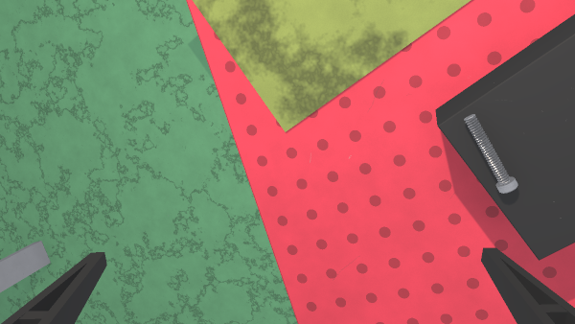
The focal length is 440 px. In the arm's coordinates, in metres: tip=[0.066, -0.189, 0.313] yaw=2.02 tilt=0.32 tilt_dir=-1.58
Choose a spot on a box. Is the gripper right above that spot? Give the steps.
Box: pixel (543, 132)
Going straight down, the gripper lands at: (383, 110)
Offset right in the image ~ 0.109 m
Offset up in the image ~ 0.001 m
Image right, in the arm's axes = (cos(yaw), sin(yaw)) = (cos(2.02), sin(2.02)) = (-0.434, 0.901)
Image up, in the arm's axes = (-sin(yaw), cos(yaw)) = (-0.901, -0.434)
Move = offset right * image right + offset up * image up = 0.109 * (-0.434, 0.901) + 0.001 * (-0.901, -0.434) = (-0.048, 0.098) m
New position = tip + move = (0.066, -0.189) + (-0.048, 0.098) = (0.018, -0.091) m
Distance to move = sqrt((-0.048)**2 + 0.098**2) = 0.109 m
Lined up (within 0.02 m)? 0.109 >= 0.02, so no
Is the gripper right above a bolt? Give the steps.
Bolt: pixel (491, 156)
Going straight down, the gripper lands at: (383, 110)
Offset right in the image ~ 0.077 m
Offset up in the image ~ -0.015 m
Image right, in the arm's axes = (cos(yaw), sin(yaw)) = (cos(2.02), sin(2.02)) = (-0.434, 0.901)
Image up, in the arm's axes = (-sin(yaw), cos(yaw)) = (-0.901, -0.434)
Move = offset right * image right + offset up * image up = 0.077 * (-0.434, 0.901) + (-0.015) * (-0.901, -0.434) = (-0.020, 0.076) m
New position = tip + move = (0.066, -0.189) + (-0.020, 0.076) = (0.046, -0.113) m
Distance to move = sqrt((-0.020)**2 + 0.076**2) = 0.079 m
Lined up (within 0.02 m)? 0.079 >= 0.02, so no
